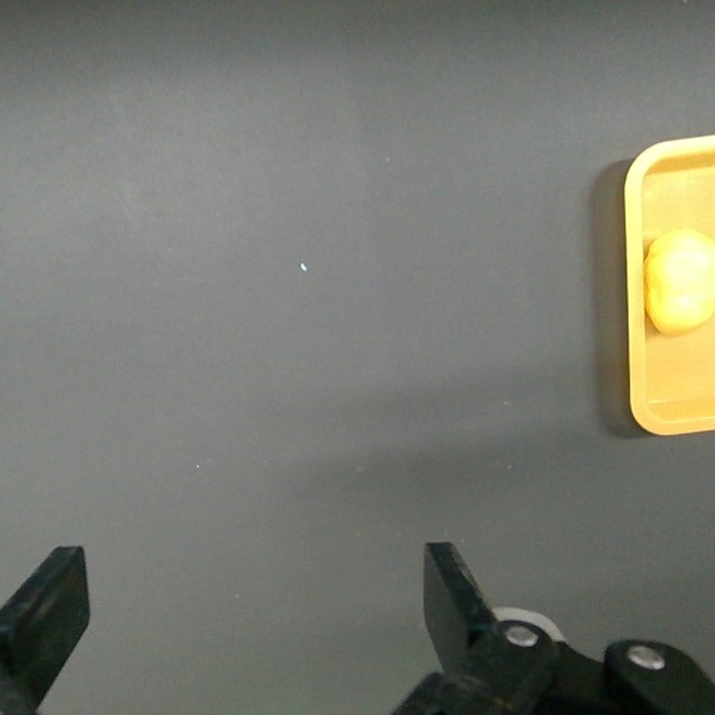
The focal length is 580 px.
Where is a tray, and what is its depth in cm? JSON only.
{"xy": [697, 380], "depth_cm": 55.1}
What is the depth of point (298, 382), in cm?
55.7
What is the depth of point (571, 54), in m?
0.506
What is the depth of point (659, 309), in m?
0.510
